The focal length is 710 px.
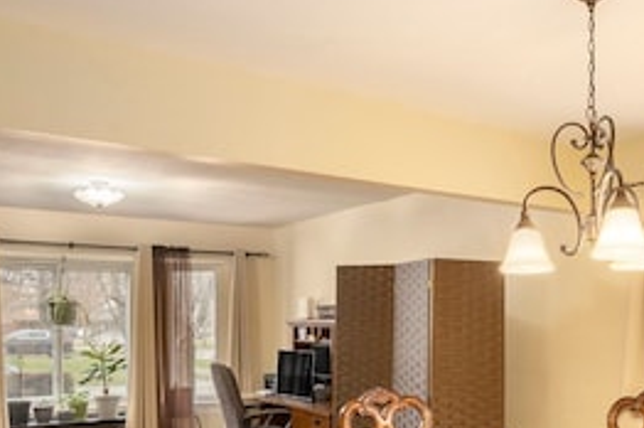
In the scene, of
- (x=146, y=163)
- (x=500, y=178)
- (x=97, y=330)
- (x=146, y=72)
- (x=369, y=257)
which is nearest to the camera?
(x=146, y=72)

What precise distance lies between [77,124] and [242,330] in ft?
16.4

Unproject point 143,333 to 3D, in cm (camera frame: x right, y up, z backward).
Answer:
(-161, -117, -715)

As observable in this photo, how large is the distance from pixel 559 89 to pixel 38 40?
2020 mm

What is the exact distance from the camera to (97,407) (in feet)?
24.0

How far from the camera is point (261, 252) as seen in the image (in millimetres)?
7923

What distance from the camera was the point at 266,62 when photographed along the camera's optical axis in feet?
10.1

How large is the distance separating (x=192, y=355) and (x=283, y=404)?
1558 millimetres

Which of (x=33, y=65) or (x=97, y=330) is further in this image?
(x=97, y=330)

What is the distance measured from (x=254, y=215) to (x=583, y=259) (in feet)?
12.3

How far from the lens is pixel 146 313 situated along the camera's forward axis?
7177mm

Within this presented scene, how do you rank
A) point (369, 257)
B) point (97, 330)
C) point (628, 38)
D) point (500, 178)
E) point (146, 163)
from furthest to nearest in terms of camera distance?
1. point (97, 330)
2. point (369, 257)
3. point (146, 163)
4. point (500, 178)
5. point (628, 38)

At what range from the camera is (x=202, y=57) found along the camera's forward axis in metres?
3.08

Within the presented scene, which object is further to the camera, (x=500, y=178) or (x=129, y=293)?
(x=129, y=293)

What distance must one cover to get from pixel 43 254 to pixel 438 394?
4417 mm

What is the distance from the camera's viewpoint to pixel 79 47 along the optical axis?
2.95 m

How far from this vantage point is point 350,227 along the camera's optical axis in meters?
6.67

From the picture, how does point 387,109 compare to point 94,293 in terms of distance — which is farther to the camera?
point 94,293

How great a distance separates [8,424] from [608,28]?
6.18 meters

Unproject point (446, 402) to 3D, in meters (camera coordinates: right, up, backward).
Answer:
(0.76, -1.15, -4.20)

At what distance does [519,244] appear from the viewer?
225cm

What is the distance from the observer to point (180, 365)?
7.17m

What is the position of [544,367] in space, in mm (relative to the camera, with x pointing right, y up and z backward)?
(1400, -965, -4230)
